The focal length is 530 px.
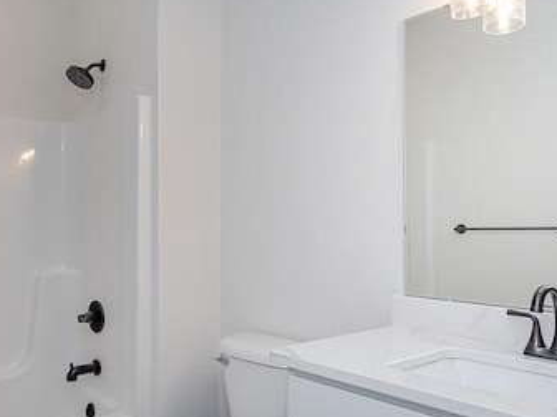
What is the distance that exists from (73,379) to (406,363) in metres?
1.57

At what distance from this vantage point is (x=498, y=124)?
153 centimetres

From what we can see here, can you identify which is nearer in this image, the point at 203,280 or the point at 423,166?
the point at 423,166

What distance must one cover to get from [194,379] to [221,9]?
1.60 metres

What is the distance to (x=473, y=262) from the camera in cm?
155

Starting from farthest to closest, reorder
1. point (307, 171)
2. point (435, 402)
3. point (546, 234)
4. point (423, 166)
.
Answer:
point (307, 171)
point (423, 166)
point (546, 234)
point (435, 402)

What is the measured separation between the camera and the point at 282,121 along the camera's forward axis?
208 centimetres

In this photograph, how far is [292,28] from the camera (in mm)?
2052

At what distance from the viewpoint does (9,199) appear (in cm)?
241

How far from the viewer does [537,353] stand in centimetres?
129

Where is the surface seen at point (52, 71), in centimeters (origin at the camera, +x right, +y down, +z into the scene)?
(-119, -71, 272)

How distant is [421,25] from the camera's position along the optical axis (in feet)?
5.53

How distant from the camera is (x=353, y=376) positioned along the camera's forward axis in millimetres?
1127

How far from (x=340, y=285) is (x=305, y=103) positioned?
0.67m

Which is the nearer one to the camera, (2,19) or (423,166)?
(423,166)

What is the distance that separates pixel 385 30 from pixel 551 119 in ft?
1.91

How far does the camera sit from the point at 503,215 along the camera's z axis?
4.93ft

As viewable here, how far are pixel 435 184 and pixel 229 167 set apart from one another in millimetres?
943

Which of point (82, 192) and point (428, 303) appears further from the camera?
point (82, 192)

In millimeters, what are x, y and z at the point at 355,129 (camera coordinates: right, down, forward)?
(247, -256, 1824)

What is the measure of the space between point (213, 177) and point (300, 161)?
49cm

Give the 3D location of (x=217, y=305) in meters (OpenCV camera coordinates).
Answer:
(-0.27, 0.43, 2.30)

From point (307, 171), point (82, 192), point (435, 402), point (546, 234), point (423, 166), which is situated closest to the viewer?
point (435, 402)
